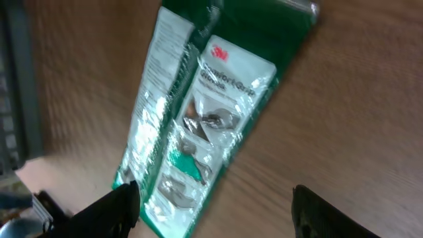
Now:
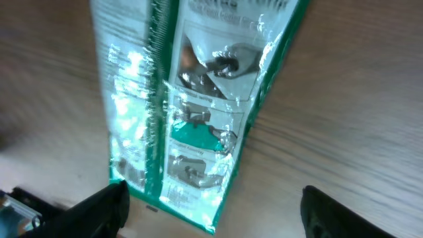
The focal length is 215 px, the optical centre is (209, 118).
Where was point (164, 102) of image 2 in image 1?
[169, 132]
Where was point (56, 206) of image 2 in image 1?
[66, 214]
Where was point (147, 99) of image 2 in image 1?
[159, 128]
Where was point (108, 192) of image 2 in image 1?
on the gripper
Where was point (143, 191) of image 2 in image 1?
hidden
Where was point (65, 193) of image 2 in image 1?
[77, 201]
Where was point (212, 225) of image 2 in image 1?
out of view
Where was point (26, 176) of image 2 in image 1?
[54, 180]
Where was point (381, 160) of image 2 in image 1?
hidden
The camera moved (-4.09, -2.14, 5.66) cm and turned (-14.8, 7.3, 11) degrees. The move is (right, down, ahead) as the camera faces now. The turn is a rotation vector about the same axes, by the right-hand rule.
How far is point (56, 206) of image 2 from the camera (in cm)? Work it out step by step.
Same point in image 1: (66, 214)
Lens distortion: small
Corrected for the turn = (66, 214) rotated by (14.8, -7.3, -11) degrees = (56, 186)
Shift in y = 186 − 206 = -20 px
Pixels from centre = 186 − 118 = 68 px
Depth = (focal length × move down − pixels from centre × move ahead) / shift = (215 × (-2.14) − 68 × 5.66) / (-20) = (-460.1 − 384.88) / (-20) = -844.98 / (-20) = 42.2 cm
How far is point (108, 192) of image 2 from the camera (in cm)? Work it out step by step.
Same point in image 1: it moves with the camera, so can't triangulate
Depth ≈ 8.0 cm
